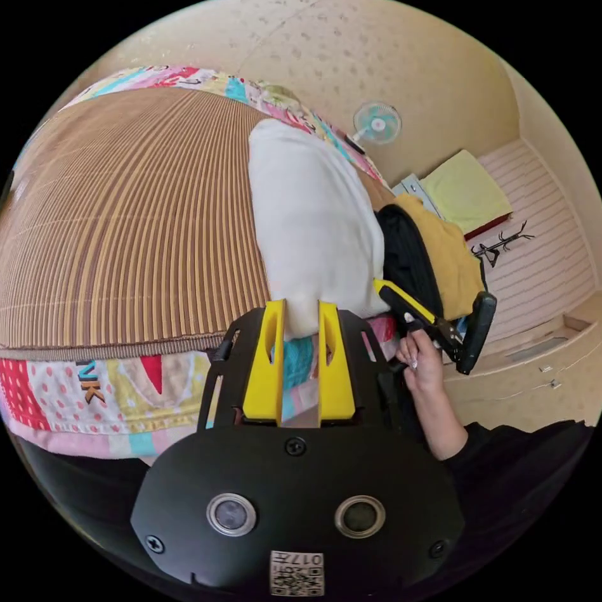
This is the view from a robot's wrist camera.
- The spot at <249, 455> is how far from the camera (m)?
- About 0.042 m.
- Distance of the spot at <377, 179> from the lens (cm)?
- The spot at <377, 179> sits about 124.8 cm away.
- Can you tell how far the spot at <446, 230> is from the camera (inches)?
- Roughly 18.8 in.
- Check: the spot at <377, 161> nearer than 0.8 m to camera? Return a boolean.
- False
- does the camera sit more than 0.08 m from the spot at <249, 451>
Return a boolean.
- False
